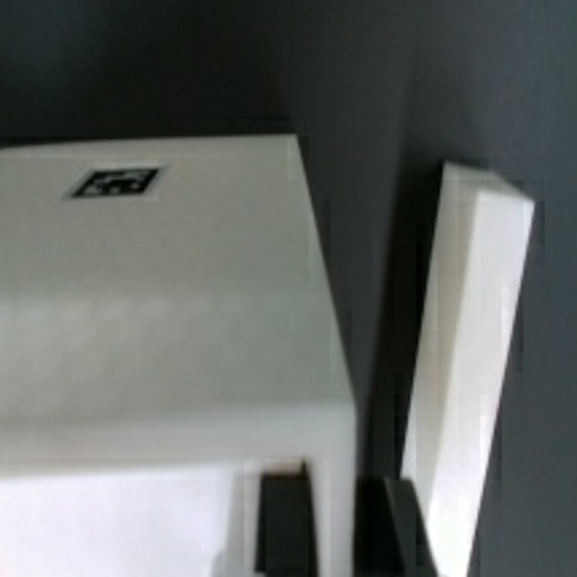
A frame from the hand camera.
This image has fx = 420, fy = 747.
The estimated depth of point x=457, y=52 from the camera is 16cm.
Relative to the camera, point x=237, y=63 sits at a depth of 16cm.
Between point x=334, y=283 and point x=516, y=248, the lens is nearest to point x=516, y=248.
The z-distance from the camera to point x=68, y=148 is 16cm.
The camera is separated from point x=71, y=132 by 16cm.
